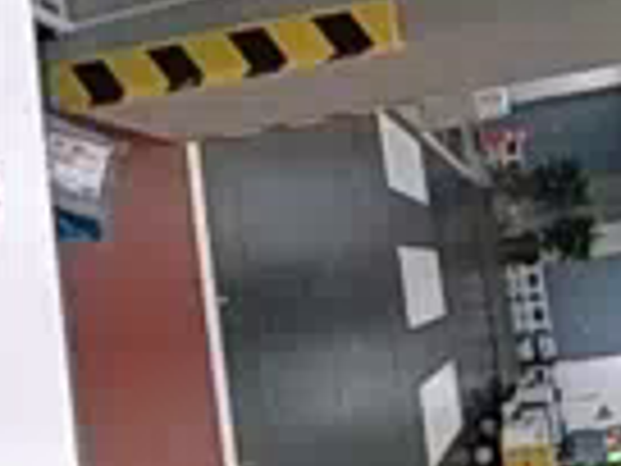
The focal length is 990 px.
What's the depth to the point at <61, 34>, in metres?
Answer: 2.161 metres
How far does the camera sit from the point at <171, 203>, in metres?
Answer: 2.938 metres
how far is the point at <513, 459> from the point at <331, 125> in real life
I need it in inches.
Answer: 169.8 inches
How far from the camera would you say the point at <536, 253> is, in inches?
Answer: 563.0 inches
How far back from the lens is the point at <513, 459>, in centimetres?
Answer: 839.3 centimetres
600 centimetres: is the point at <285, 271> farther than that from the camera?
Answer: nope
